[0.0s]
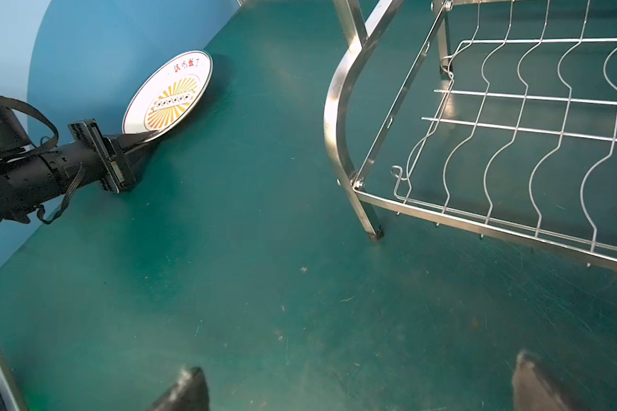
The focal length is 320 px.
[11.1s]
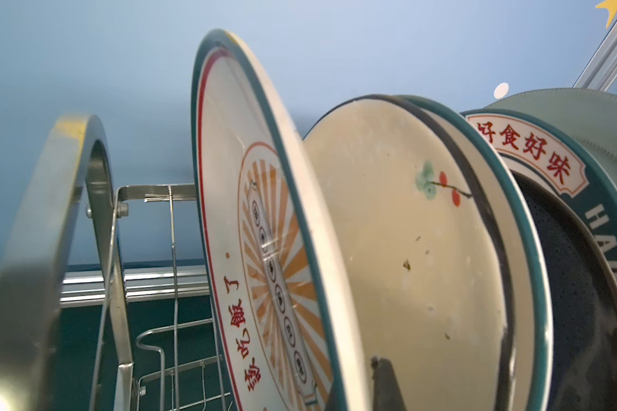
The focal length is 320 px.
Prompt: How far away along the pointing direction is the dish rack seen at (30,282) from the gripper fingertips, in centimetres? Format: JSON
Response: {"value_cm": 0.8}

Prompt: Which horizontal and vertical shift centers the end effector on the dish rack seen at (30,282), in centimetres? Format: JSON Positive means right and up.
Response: {"right_cm": -8.5, "up_cm": 2.9}

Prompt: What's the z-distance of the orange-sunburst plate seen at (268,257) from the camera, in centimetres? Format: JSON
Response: {"value_cm": 16.4}

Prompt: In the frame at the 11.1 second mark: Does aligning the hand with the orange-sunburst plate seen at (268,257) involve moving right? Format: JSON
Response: {"value": false}

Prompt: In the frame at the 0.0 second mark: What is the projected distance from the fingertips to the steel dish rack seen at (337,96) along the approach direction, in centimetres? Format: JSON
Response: {"value_cm": 16.7}

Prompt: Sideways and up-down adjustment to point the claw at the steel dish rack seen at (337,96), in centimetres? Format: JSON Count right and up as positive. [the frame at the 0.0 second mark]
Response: {"right_cm": -0.6, "up_cm": 4.5}

